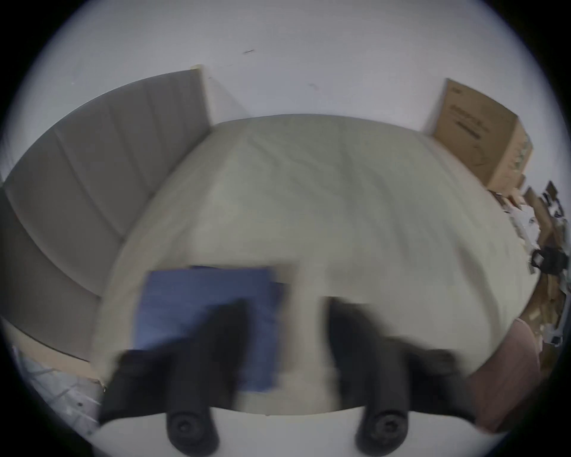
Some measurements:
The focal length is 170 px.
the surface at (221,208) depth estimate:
33 centimetres
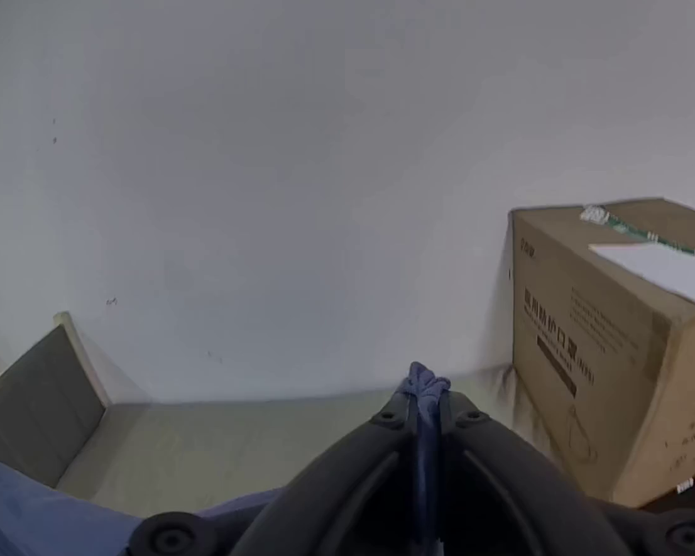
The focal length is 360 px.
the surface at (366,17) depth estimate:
70 centimetres
